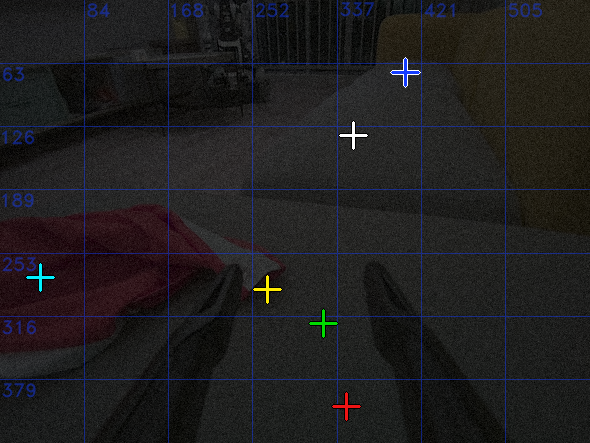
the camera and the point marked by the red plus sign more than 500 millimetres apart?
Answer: No.
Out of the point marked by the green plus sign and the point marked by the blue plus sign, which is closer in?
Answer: The closer one is the point marked by the green plus sign.
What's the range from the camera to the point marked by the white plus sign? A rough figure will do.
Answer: Depth: 718 millimetres.
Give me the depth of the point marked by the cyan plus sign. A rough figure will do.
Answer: The depth is 267 millimetres.
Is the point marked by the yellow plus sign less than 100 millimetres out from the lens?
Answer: No.
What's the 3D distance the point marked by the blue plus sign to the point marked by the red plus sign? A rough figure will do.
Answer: Roughly 1800 millimetres in a straight line.
